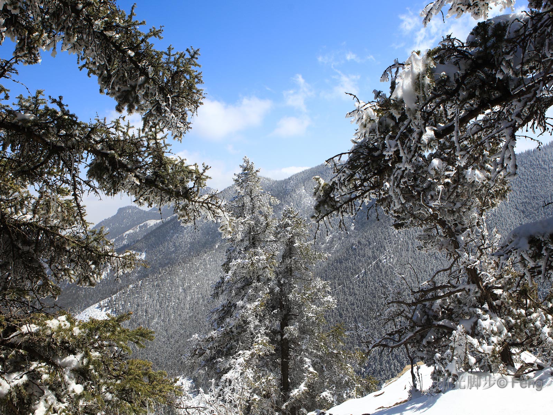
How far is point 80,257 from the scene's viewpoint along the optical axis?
18.6ft

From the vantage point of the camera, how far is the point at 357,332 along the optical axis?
26.2ft

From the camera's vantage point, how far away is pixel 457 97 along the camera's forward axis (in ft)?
9.20

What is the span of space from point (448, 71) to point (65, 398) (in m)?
5.01

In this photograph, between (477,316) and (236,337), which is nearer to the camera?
(477,316)

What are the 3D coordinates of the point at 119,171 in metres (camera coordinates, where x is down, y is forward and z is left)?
(-0.53, 4.51, 2.32)

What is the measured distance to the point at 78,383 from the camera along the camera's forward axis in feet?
10.8

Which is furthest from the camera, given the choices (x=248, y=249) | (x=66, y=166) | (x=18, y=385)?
(x=248, y=249)

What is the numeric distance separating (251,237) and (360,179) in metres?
9.75

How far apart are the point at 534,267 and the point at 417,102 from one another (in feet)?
6.16

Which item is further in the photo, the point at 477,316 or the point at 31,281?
the point at 477,316

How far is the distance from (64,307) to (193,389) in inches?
584

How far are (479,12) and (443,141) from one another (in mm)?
1421

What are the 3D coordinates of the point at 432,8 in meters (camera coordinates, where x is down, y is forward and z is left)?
(-2.11, 3.14, -1.66)

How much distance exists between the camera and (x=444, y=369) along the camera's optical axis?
237 inches

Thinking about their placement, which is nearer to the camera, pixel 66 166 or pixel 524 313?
pixel 66 166

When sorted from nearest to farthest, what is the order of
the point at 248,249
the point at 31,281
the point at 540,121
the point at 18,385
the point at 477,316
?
the point at 540,121
the point at 18,385
the point at 31,281
the point at 477,316
the point at 248,249

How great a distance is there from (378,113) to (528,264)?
6.67 ft

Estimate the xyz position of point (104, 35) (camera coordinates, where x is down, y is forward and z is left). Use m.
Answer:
(-2.39, 4.22, 2.38)

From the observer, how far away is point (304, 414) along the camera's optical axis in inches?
448

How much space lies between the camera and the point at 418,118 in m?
2.63

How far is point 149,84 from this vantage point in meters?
4.70

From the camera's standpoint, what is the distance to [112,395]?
11.2 feet
